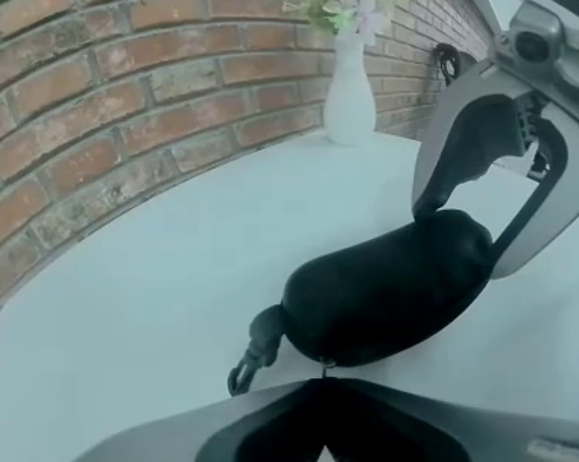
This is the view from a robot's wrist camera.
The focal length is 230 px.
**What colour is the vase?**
The vase is white.

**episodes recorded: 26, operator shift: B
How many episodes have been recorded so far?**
26 episodes

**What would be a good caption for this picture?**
Robot grippers handle a dark pouch with a clip on a white table beside a brick wall.

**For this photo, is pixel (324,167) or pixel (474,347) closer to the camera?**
pixel (474,347)

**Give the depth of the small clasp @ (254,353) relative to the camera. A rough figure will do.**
around 12 centimetres

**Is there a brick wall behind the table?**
Yes, a brick wall runs along behind the table.

